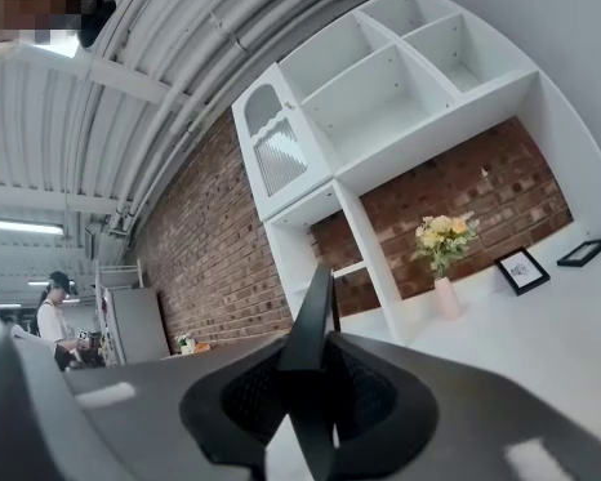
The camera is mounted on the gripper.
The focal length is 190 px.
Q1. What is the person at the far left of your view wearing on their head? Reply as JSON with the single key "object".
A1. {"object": "dark cap"}

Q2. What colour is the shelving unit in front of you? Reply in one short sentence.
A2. The shelving unit is white.

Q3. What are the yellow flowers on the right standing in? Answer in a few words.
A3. A pink vase

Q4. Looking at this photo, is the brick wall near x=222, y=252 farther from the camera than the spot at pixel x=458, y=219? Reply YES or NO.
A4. YES.

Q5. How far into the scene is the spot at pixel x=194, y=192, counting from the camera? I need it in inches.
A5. Roughly 61.1 inches.

